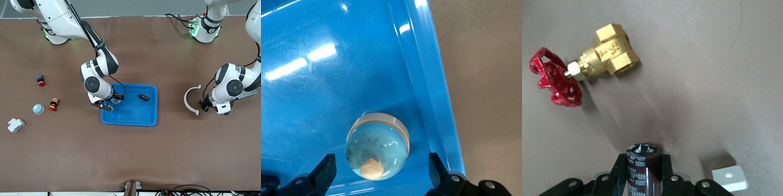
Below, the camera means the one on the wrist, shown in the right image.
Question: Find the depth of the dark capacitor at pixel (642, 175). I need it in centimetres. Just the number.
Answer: 14

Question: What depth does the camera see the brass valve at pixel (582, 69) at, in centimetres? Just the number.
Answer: 14

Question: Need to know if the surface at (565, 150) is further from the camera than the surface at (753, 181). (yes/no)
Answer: yes

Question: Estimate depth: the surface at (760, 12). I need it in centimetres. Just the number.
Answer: 14

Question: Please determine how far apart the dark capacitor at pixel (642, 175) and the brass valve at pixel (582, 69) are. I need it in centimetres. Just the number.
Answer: 10

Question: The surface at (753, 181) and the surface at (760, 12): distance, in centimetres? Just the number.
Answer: 15

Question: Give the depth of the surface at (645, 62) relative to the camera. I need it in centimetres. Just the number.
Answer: 16

